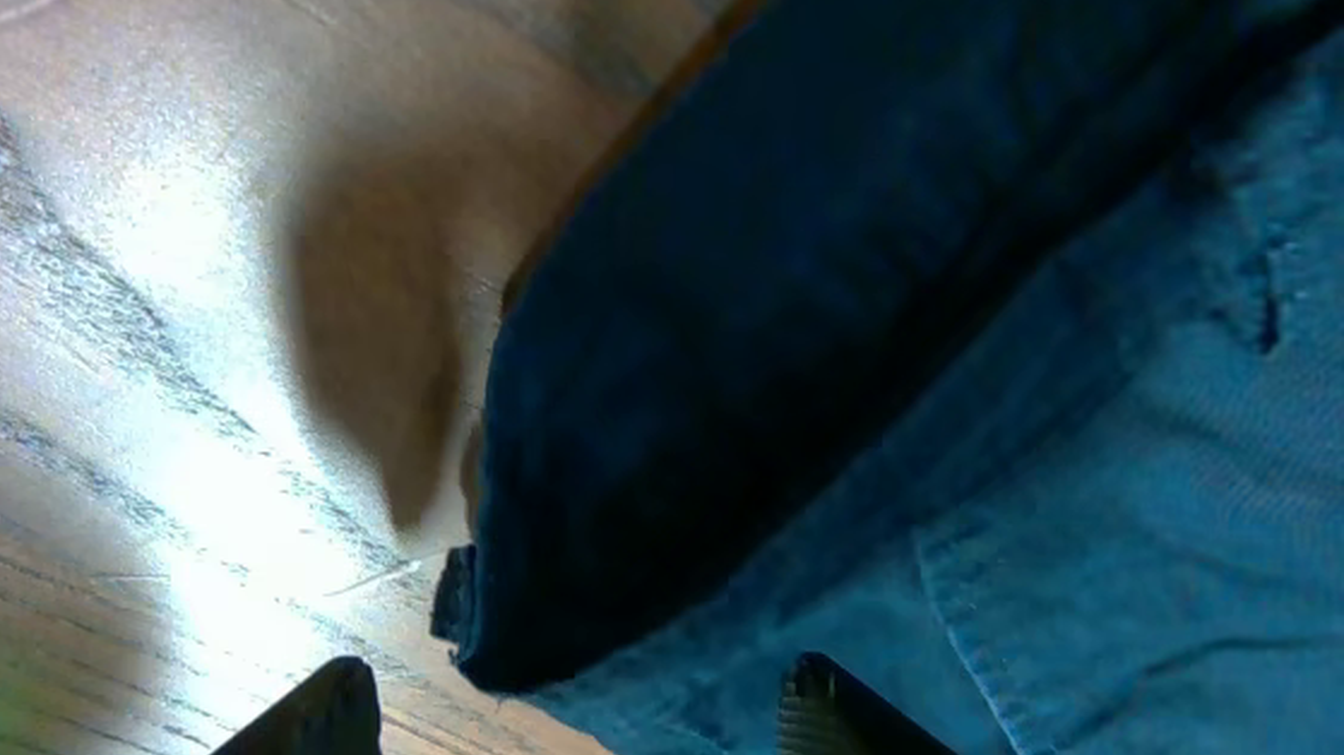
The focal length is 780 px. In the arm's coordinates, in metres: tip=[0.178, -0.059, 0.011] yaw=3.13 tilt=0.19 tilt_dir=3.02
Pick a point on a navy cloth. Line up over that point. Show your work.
Navy cloth: pixel (914, 414)
Where the gripper would land: (562, 647)
Gap right in the image ≈ 0.046 m
Gap up in the image ≈ 0.030 m
Image right, in the arm's axes = (cos(yaw), sin(yaw)) = (cos(3.13), sin(3.13)) = (-1.000, 0.012)
Image up, in the arm's axes = (-sin(yaw), cos(yaw)) = (-0.012, -1.000)
Move = gap right · image right + gap up · image up = 0.046 · (-1.000, 0.012) + 0.030 · (-0.012, -1.000) = (-0.046, -0.029) m
New position = tip + move = (0.178, -0.059) + (-0.046, -0.029) = (0.132, -0.088) m
Length of the move = √((-0.046)² + (-0.029)²) = 0.054 m
Lined up to begin with (within 0.02 m)? 0.054 ≥ 0.02, so no
